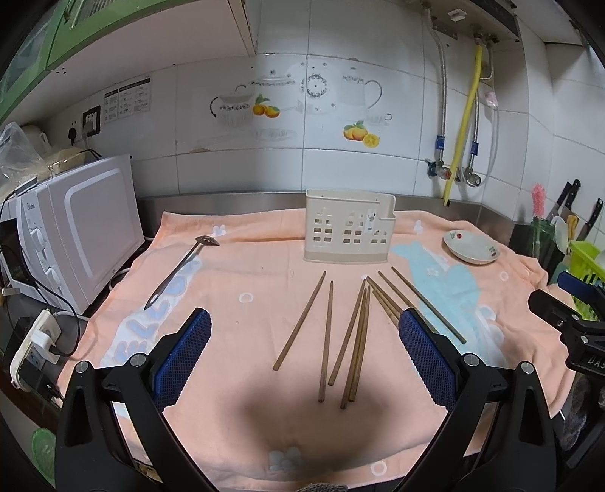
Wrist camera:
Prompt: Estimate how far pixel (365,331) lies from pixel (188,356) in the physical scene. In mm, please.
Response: 291mm.

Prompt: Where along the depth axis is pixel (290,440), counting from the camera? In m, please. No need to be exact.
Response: 0.18m.

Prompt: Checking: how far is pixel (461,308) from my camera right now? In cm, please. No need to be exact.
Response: 36cm.

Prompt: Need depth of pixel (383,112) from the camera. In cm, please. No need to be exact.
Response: 51cm.

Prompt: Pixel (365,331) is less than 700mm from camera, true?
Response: Yes.

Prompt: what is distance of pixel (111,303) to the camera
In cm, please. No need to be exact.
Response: 32cm.

